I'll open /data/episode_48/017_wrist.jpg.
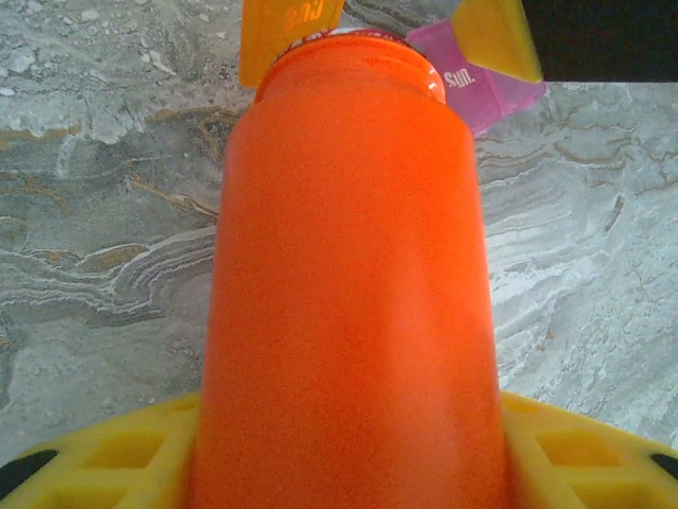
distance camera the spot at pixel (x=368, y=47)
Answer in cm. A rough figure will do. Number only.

8

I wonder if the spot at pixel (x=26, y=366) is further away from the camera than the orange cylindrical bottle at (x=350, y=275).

Yes

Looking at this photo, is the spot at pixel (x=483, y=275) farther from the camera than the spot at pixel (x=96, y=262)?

No

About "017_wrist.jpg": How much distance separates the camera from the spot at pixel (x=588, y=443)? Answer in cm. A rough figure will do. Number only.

6

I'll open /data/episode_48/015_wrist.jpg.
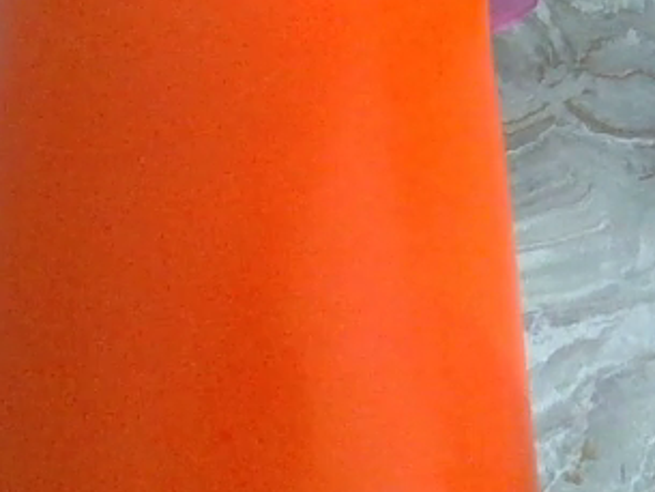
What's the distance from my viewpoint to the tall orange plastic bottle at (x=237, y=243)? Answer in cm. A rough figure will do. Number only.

6

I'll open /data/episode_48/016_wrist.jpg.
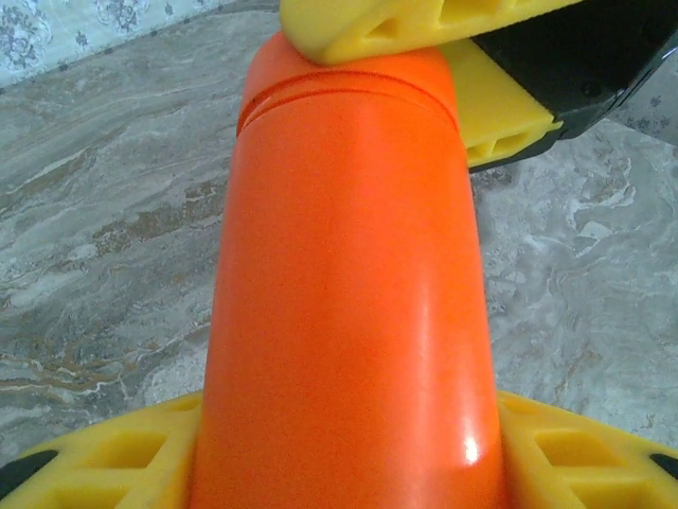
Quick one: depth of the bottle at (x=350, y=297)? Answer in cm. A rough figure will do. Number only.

6

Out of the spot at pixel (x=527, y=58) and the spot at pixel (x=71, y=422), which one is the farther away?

spot at pixel (x=71, y=422)

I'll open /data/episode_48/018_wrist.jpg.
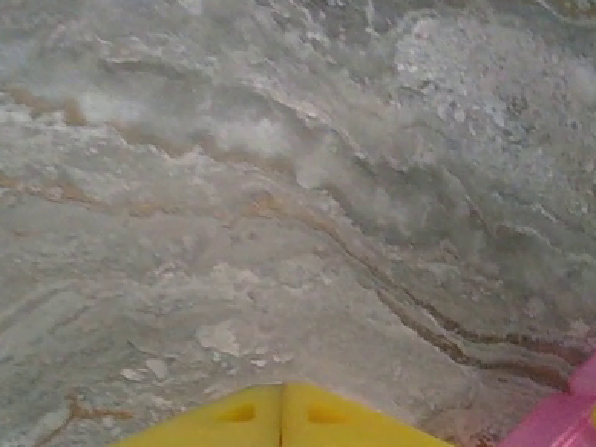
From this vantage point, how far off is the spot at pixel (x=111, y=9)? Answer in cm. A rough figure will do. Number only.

15

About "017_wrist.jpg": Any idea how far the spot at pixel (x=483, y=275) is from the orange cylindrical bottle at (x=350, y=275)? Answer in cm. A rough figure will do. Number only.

3

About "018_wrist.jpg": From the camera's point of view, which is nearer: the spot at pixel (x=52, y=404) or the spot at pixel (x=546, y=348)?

spot at pixel (x=52, y=404)

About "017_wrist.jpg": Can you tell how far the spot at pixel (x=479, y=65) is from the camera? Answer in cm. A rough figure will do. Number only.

15

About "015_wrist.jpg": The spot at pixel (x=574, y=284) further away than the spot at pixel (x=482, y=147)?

Yes

